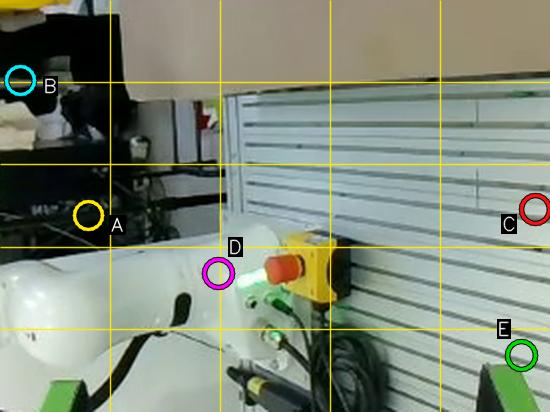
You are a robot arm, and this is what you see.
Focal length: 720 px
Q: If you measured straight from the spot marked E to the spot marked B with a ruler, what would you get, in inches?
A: 68.2 in
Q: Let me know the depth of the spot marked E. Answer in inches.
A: 28.1 in
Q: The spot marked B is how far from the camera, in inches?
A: 79.8 in
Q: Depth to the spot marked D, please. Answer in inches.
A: 38.8 in
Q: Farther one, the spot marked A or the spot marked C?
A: the spot marked A
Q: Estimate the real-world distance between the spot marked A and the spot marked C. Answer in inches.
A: 113.6 in
